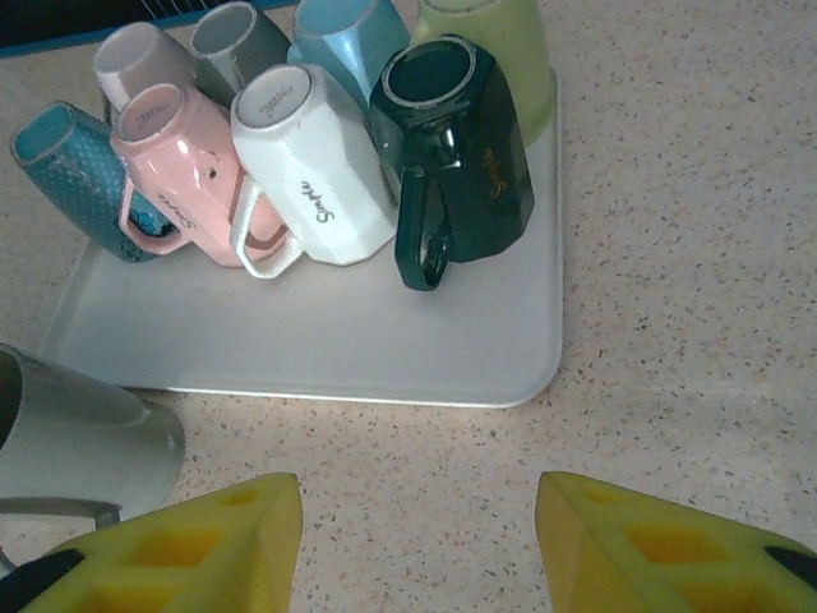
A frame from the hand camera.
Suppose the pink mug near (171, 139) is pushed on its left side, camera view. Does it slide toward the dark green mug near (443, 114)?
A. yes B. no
A
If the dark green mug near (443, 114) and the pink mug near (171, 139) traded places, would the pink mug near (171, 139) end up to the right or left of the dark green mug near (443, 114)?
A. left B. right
B
